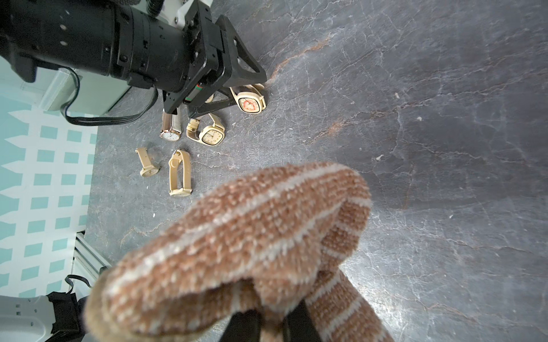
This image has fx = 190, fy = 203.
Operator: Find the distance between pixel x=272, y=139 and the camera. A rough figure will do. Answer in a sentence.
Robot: The distance from the camera to pixel x=272, y=139 is 26 cm.
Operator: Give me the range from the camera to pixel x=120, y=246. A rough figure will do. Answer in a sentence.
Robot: Pixel x=120, y=246 lies at roughly 46 cm from the camera.
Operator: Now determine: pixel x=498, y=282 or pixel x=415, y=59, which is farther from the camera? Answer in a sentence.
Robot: Comparing how far pixel x=498, y=282 and pixel x=415, y=59 are from the camera, the farther is pixel x=415, y=59.
